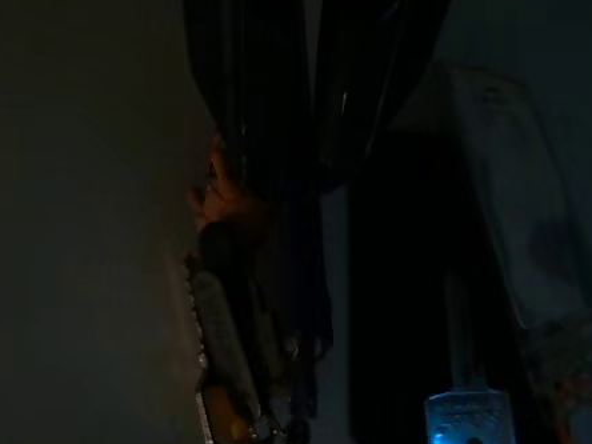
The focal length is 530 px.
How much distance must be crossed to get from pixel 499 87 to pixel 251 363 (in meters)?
0.164

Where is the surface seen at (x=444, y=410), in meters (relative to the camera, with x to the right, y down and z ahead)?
(0.041, 0.053, 0.148)

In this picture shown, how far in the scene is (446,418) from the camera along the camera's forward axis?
14.8 cm

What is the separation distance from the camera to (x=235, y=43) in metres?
0.067

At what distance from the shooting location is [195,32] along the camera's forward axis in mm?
69

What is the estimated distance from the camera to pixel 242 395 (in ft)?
0.371

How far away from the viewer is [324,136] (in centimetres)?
8.1

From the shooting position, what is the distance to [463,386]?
0.154 m

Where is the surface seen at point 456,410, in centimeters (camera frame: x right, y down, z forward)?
(4.5, 5.3, 14.9)

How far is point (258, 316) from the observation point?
0.114 metres

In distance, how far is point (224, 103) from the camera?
76 millimetres

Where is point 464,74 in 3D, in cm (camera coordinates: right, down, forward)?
(6.6, -5.8, 21.8)

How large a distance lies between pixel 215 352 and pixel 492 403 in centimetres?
8.4

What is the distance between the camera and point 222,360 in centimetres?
11.4
